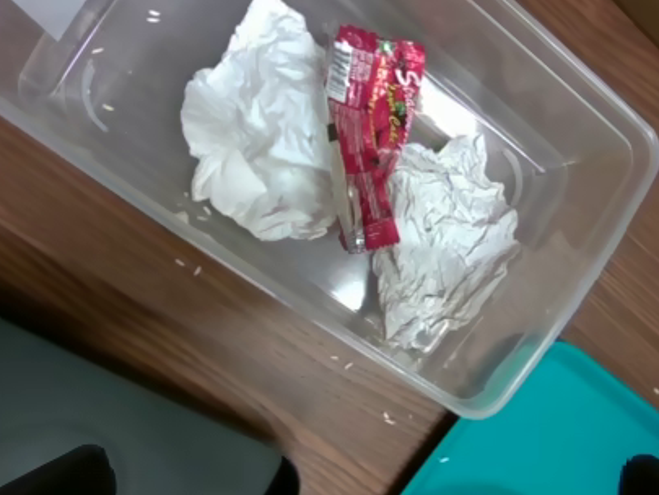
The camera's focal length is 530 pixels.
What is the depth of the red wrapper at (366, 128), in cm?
32.8
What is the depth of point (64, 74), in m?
0.313
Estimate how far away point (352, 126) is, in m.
0.316
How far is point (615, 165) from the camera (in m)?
0.308
